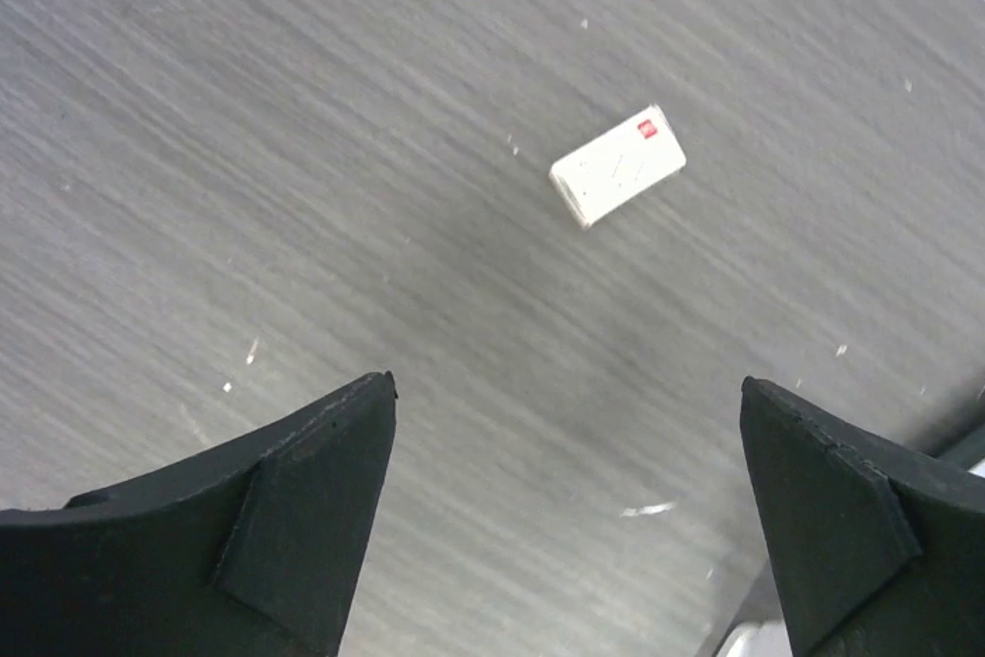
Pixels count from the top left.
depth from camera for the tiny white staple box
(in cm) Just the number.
27

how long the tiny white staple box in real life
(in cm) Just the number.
6

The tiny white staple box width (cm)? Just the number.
3

